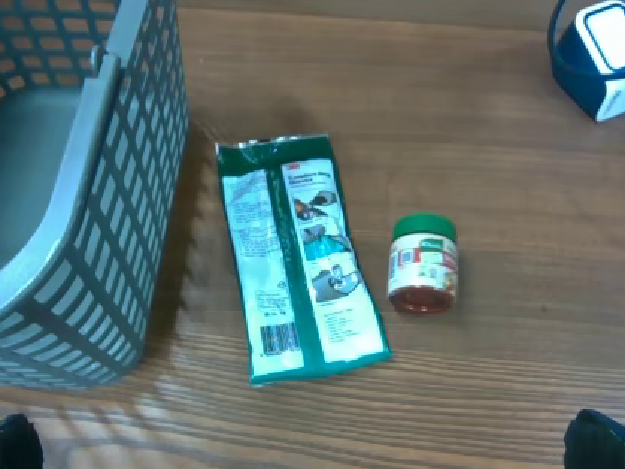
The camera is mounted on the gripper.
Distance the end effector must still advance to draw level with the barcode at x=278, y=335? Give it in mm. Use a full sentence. Ignoring sideways offset, the barcode at x=278, y=335 is ahead of the fingertips along the approach axis by 325mm.
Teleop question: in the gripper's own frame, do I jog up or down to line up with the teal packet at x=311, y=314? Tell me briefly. The gripper should go down.
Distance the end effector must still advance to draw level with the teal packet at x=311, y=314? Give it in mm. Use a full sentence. Ignoring sideways offset, the teal packet is ahead of the fingertips along the approach axis by 344mm.
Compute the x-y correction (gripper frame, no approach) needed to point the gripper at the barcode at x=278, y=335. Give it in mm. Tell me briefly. Go 35mm to the left and 193mm down.
